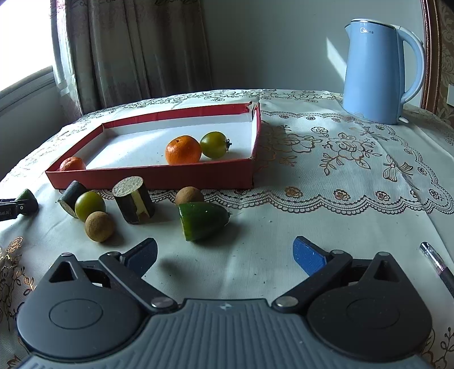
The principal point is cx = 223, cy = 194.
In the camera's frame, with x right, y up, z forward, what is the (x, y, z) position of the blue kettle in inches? (12.4, 7.7, 12.9)
